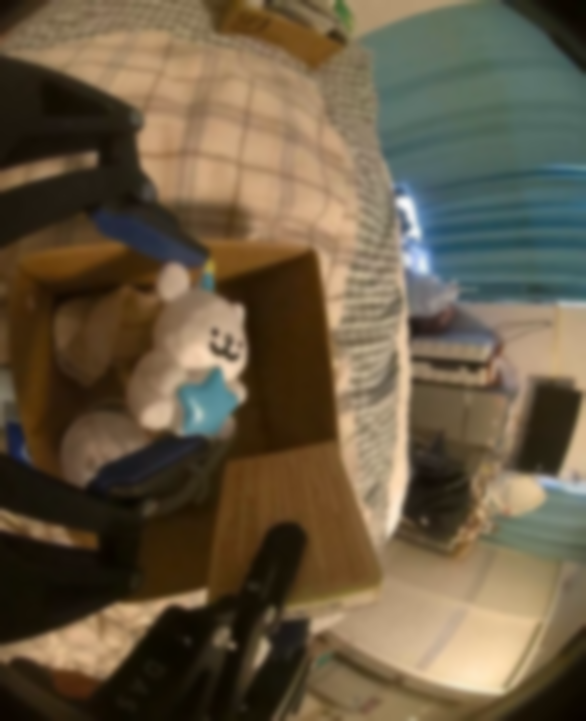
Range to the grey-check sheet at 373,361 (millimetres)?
389 millimeters

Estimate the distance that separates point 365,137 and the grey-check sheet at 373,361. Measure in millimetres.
364 millimeters

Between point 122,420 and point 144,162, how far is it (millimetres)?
179 millimeters

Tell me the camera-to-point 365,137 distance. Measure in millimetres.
334 millimeters

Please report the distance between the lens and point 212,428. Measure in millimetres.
104 millimeters

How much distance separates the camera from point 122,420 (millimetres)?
135 millimeters

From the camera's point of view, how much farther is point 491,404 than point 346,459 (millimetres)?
1058 millimeters

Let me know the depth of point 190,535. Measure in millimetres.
186 millimeters

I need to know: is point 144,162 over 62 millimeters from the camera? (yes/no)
yes

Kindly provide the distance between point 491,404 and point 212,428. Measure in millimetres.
1924 millimeters

